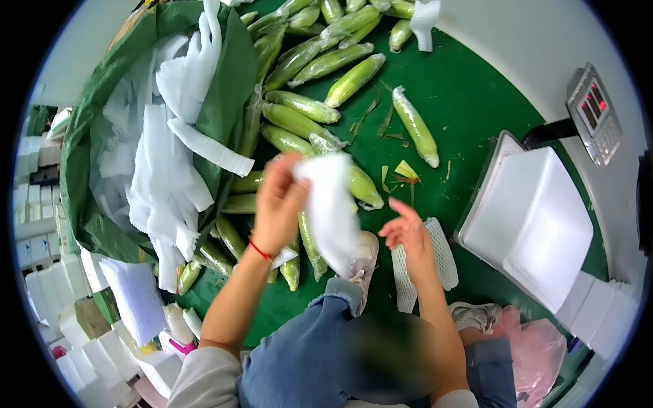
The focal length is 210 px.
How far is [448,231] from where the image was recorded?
20.76 inches

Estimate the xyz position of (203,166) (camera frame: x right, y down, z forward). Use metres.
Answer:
(-0.287, -0.083, 0.394)

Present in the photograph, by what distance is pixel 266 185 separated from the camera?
0.853ft

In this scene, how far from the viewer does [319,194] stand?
0.27 metres

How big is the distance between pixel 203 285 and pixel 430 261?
2.499 ft

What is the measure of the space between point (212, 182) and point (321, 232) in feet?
0.94

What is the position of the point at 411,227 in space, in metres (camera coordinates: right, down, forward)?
(0.103, 0.031, 0.264)

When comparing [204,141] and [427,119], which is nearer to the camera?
[204,141]

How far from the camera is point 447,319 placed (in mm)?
261

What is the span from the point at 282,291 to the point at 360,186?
39.5 centimetres

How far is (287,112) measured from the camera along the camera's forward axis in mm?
479

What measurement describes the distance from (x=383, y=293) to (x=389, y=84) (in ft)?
1.95

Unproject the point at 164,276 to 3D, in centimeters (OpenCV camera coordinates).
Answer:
(-33.9, 14.5, 30.1)

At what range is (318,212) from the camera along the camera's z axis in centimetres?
28.4

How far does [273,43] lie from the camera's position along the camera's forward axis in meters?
0.42

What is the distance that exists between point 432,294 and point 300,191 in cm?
24.5

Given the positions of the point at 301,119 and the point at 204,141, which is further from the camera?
the point at 301,119

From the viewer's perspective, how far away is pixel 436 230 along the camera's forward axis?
1.587 ft

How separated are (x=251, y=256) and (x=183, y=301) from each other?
2.443 ft

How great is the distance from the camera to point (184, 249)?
1.076 feet
